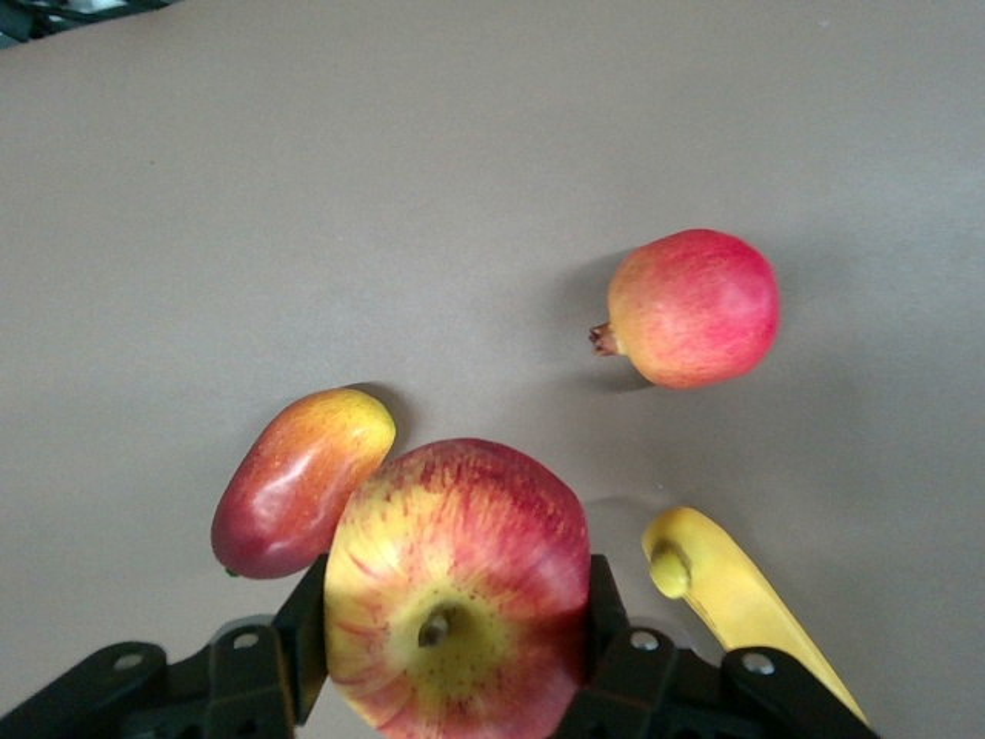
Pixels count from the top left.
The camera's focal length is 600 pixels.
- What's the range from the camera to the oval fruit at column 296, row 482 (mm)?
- 294 millimetres.
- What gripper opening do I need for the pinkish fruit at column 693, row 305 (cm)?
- That'd be about 7.7 centimetres.
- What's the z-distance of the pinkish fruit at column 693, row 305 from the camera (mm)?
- Approximately 251 millimetres.
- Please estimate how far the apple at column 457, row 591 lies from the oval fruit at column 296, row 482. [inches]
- Close to 7.5 inches.
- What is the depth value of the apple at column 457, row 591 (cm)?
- Its depth is about 12.7 centimetres.
